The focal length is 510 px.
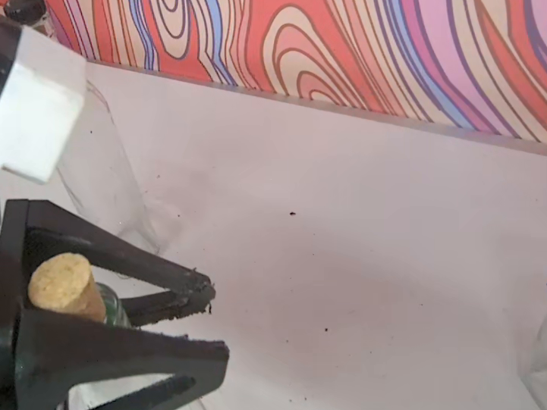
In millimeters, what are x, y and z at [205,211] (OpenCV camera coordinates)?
(-80, 6, 562)

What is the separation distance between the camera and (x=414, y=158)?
1.919ft

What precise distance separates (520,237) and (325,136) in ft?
0.710

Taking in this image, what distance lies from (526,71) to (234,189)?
310 mm

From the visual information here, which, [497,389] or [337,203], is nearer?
[497,389]

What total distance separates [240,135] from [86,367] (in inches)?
19.53

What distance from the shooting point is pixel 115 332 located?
6.72 inches

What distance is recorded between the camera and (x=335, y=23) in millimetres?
609

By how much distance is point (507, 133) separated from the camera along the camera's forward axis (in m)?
0.616

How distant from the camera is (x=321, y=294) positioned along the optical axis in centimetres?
48.6

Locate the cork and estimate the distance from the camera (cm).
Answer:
(67,285), 16.8 cm

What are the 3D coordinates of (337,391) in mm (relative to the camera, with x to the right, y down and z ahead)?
(44, 136, 429)

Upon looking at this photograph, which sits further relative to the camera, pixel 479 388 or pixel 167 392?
pixel 479 388

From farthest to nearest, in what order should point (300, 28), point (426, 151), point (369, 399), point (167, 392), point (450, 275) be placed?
1. point (300, 28)
2. point (426, 151)
3. point (450, 275)
4. point (369, 399)
5. point (167, 392)

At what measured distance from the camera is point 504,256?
0.500m

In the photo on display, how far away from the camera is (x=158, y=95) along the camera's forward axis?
0.708 metres

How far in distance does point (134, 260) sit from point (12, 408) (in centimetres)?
7.3

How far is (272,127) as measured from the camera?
63.9cm
